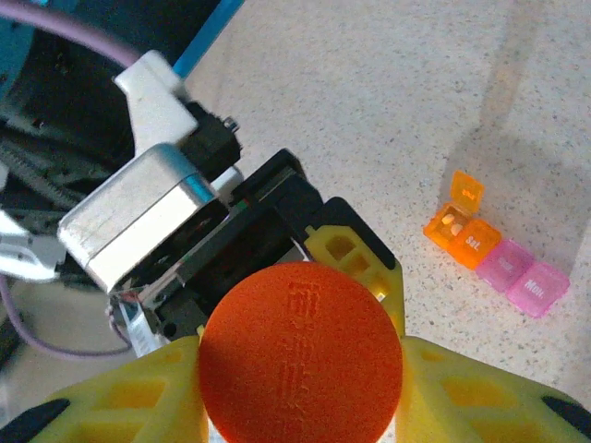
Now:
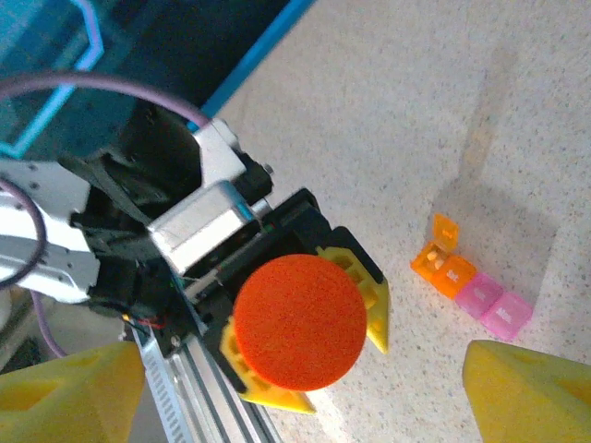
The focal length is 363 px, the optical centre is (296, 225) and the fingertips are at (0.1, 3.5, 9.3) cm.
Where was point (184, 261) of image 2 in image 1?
[114, 271]
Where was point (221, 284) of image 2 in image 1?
[183, 285]
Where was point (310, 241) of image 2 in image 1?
[297, 220]
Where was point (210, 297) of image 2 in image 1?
[171, 301]
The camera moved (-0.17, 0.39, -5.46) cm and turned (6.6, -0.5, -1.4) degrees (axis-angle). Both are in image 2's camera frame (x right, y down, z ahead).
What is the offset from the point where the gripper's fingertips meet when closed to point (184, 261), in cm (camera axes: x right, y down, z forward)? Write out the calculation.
In image 1: (114, 271)
Lens distortion: small
Without the rotation = (114, 271) rotated by (-6.6, 0.5, 1.4) degrees = (113, 309)
Disparity in x = 113 - 184 = -71 px
Pixels from centre = 113 - 296 = -183 px
Depth = (focal length * move right - pixels from centre * move ahead) / disparity = (363 * (-0.17) - (-183) * (-5.46)) / (-71) = (-61.71 - 999.18) / (-71) = -1060.89 / (-71) = 14.9 cm
Right of the camera = (x - centre x) * depth / focal length = (184 - 296) * 14.9 / 363 = -4.6 cm
Down from the camera = (y - centre y) * depth / focal length = (261 - 225) * 14.9 / 363 = 1.5 cm
Offset = (right, down, depth) - fingertips = (-4.6, 1.5, 14.9) - (0.1, 3.5, 9.3) = (-4.7, -2.0, 5.6) cm
Between the fingers? no
